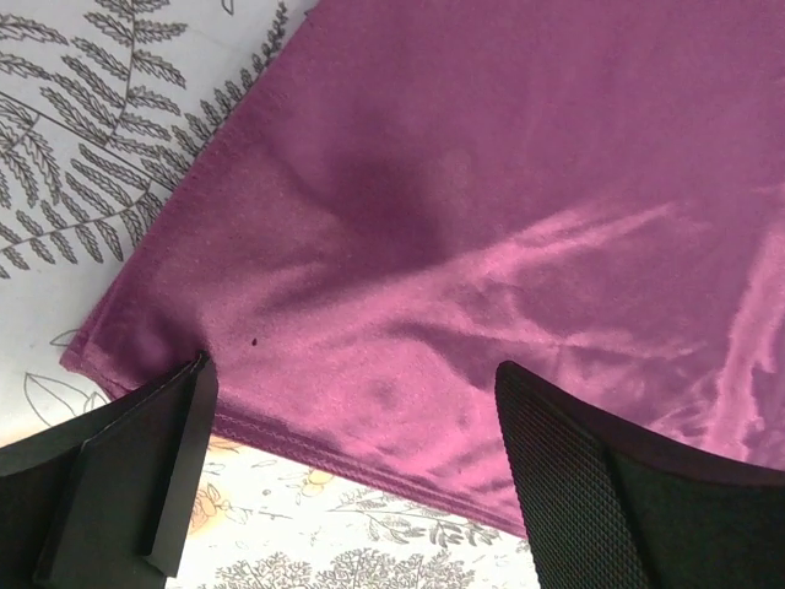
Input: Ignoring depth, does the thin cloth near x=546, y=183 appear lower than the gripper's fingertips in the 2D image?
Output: no
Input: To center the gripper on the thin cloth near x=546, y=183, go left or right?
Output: right
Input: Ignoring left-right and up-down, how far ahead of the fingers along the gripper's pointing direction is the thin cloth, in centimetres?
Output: around 4.7cm
